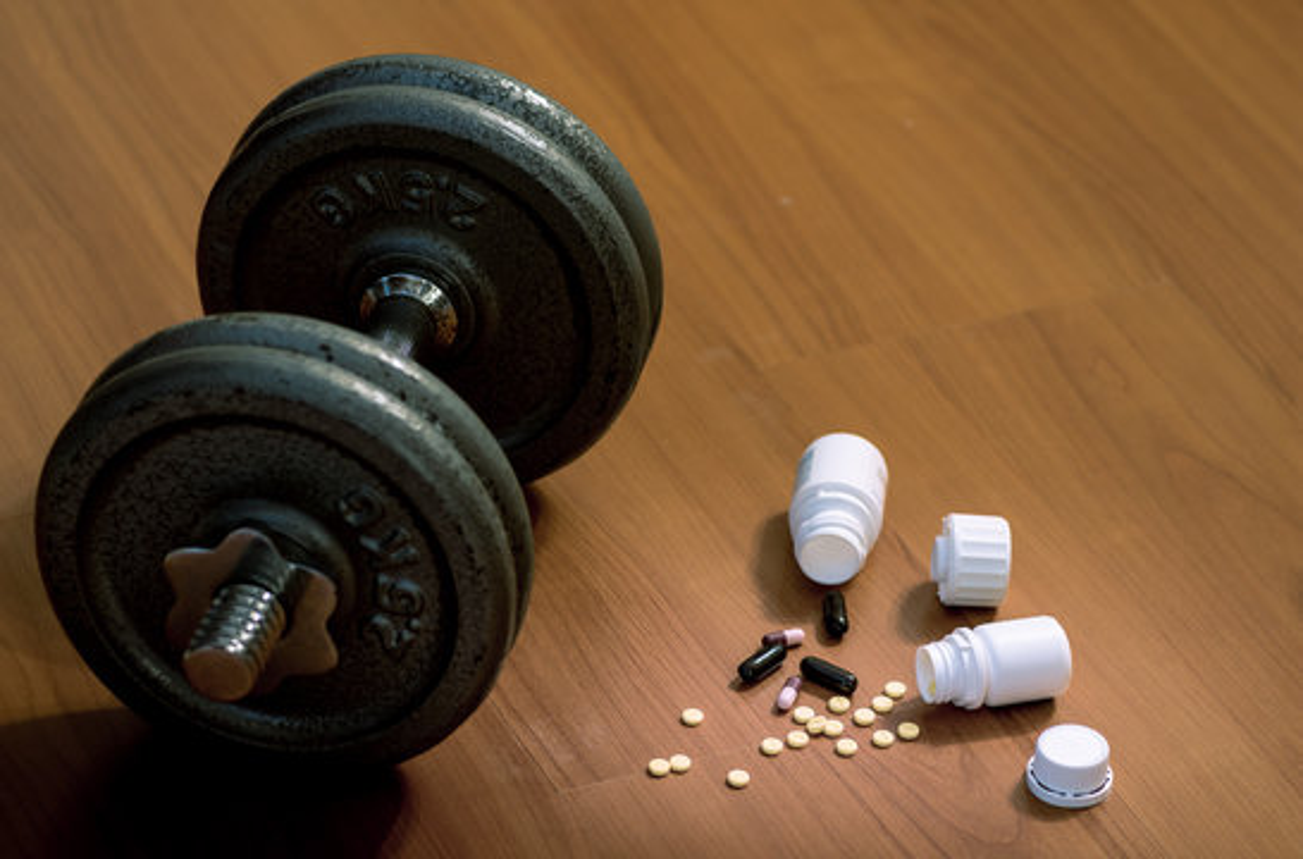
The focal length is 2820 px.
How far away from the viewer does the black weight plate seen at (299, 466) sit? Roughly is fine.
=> 1.0 m
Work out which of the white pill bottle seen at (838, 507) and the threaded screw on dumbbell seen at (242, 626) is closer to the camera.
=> The threaded screw on dumbbell
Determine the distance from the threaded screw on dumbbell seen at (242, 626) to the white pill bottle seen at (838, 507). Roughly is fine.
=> 0.3 m
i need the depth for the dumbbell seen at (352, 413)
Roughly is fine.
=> 1.0 m
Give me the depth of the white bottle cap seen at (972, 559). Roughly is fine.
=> 1.2 m
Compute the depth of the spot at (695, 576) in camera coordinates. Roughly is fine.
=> 1.2 m
